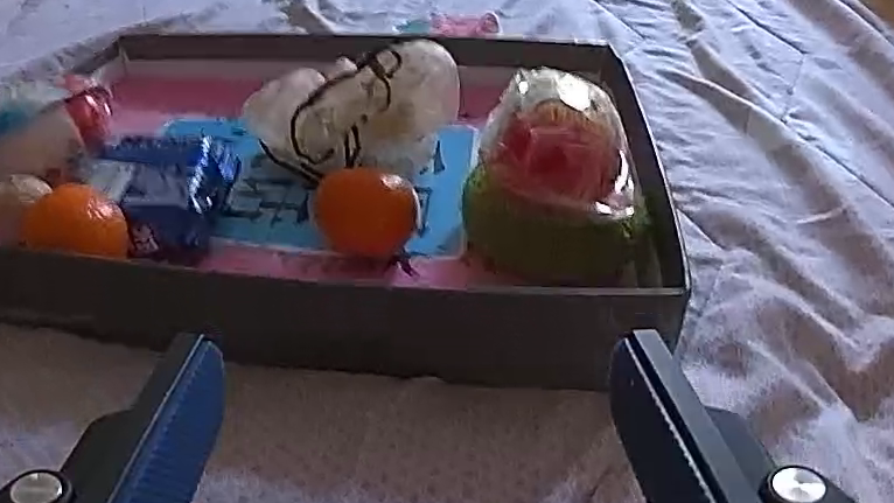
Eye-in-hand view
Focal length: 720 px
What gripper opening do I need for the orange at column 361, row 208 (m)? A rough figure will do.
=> Close to 0.04 meters.
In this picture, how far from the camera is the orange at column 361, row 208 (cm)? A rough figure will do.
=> 25 centimeters.
